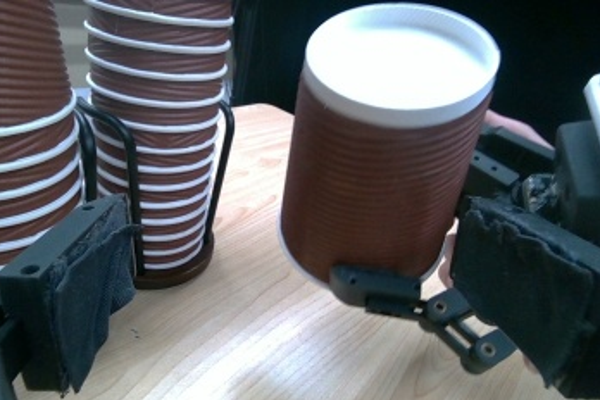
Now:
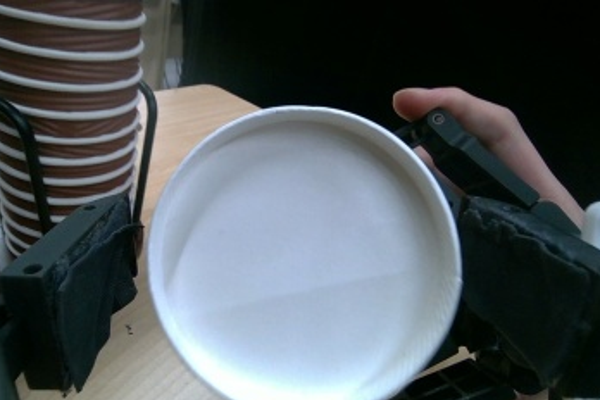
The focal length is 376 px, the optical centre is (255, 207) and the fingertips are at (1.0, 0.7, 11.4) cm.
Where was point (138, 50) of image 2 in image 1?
[223, 72]
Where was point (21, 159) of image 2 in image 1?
[123, 168]
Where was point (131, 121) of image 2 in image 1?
[212, 135]
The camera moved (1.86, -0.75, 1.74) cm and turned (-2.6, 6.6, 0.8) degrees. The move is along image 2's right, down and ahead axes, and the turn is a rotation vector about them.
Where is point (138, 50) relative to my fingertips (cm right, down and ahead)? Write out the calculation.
Match in image 1: (223, 72)
Lens distortion: small
With the camera's turn undone = (223, 72) rotated by (2.6, -6.6, -0.8) degrees = (176, 51)
Parallax in x = 176 - 138 = 38 px
Pixels from centre = 176 - 255 = -79 px
Depth = (focal length * move right - pixels from centre * move ahead) / parallax = (376 * 1.86 - (-79) * 1.74) / 38 = (699.36 - (-137.46)) / 38 = 836.82 / 38 = 22.0 cm
Right of the camera = (x - centre x) * depth / focal length = (138 - 255) * 22.0 / 376 = -6.8 cm
Down from the camera = (y - centre y) * depth / focal length = (50 - 207) * 22.0 / 376 = -9.2 cm
Offset = (right, down, depth) - fingertips = (-6.8, -9.2, 22.0) - (1.0, 0.7, 11.4) = (-7.8, -9.9, 10.6) cm
Between the fingers? no
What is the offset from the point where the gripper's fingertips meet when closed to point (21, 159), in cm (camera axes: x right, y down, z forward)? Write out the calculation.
Match in image 1: (123, 168)
Lens distortion: small
With the camera's turn undone = (123, 168) rotated by (2.6, -6.6, -0.8) degrees = (70, 151)
Parallax in x = 70 - 21 = 49 px
Pixels from centre = 70 - 255 = -185 px
Depth = (focal length * move right - pixels from centre * move ahead) / parallax = (376 * 1.86 - (-185) * 1.74) / 49 = (699.36 - (-321.9)) / 49 = 1021.26 / 49 = 20.8 cm
Right of the camera: about -13.1 cm
Down from the camera: about -2.7 cm
Offset = (right, down, depth) - fingertips = (-13.1, -2.7, 20.8) - (1.0, 0.7, 11.4) = (-14.1, -3.4, 9.4) cm
Between the fingers? no
